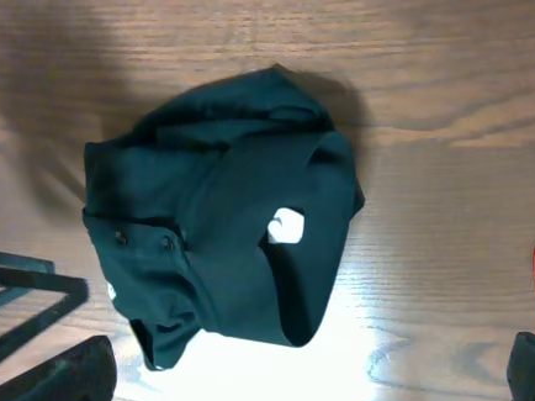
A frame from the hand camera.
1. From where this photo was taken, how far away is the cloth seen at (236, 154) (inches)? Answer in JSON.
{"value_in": 11.7}
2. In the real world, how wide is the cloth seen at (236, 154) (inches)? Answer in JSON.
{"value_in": 8.3}
